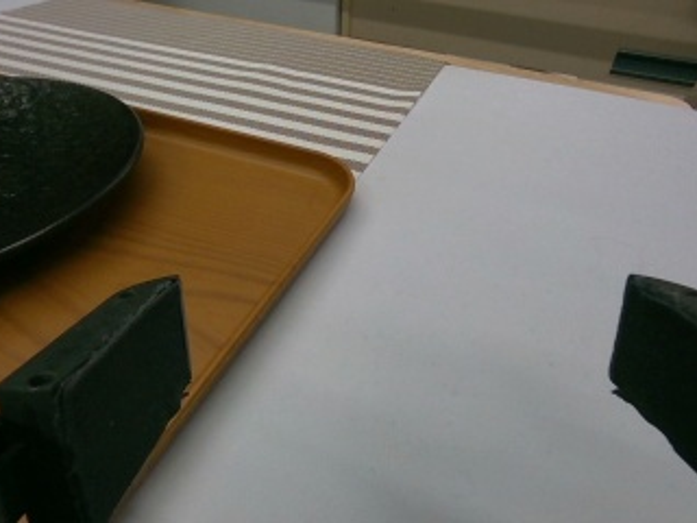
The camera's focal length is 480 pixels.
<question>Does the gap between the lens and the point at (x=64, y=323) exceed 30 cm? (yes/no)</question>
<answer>no</answer>
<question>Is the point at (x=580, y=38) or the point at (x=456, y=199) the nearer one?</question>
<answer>the point at (x=456, y=199)</answer>
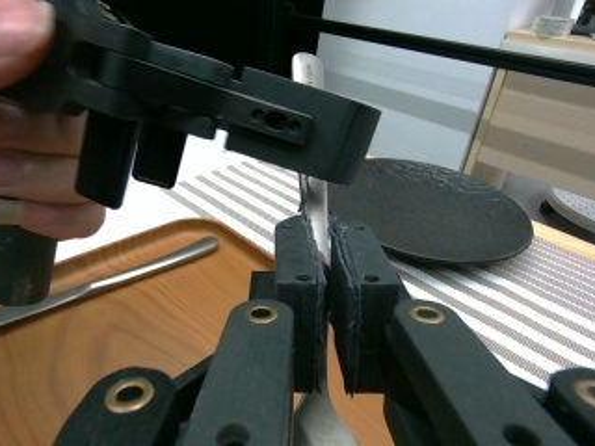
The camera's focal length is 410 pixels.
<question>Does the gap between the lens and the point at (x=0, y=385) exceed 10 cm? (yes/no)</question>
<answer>yes</answer>
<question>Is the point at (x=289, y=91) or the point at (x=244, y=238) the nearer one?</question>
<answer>the point at (x=289, y=91)</answer>
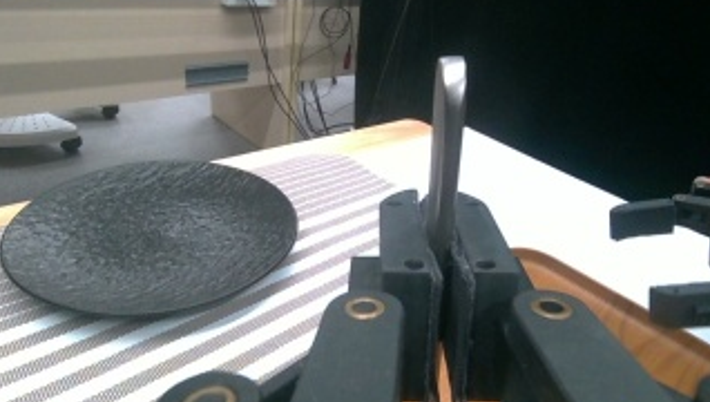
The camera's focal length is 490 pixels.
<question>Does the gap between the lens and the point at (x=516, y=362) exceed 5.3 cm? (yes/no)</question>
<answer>yes</answer>
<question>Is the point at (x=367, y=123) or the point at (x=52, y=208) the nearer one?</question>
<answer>the point at (x=52, y=208)</answer>
